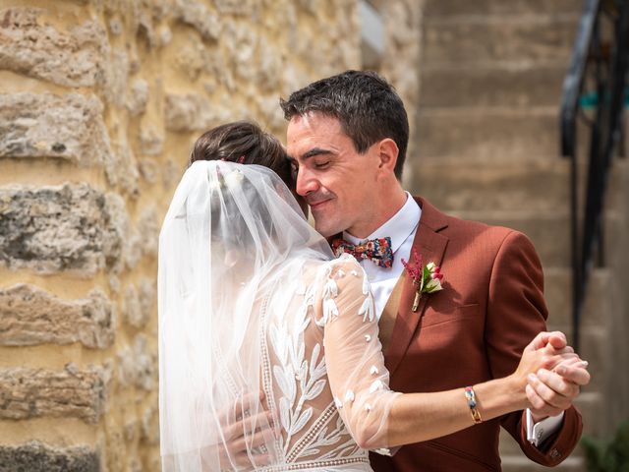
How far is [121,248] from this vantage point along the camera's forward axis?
11.0 feet

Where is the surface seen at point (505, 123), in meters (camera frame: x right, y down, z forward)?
(1.25, -0.73, 6.81)

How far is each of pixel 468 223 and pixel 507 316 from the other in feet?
1.04

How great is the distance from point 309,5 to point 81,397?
2.91 meters

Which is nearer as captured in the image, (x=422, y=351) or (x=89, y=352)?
(x=422, y=351)

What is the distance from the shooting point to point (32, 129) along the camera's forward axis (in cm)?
310

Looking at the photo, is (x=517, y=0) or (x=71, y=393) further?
(x=517, y=0)

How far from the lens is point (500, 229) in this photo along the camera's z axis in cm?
275

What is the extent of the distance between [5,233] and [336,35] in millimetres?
3122

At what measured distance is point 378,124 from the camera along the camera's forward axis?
9.01 feet

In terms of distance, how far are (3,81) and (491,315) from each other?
1.60 m

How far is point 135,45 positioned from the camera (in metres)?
3.61

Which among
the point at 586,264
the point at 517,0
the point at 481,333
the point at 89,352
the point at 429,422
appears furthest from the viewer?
the point at 517,0

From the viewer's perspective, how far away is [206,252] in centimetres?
254

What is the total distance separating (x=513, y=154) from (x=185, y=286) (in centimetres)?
451

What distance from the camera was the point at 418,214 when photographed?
2914 millimetres

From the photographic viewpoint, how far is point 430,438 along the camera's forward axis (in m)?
2.25

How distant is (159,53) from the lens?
151 inches

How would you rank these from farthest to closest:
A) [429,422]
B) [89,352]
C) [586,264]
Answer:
[586,264], [89,352], [429,422]

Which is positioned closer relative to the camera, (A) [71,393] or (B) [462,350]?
(B) [462,350]

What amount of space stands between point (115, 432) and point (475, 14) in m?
5.27

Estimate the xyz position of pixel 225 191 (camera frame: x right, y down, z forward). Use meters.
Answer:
(-0.22, -0.11, 2.56)

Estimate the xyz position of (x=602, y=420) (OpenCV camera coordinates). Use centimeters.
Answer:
(148, 95, 537)
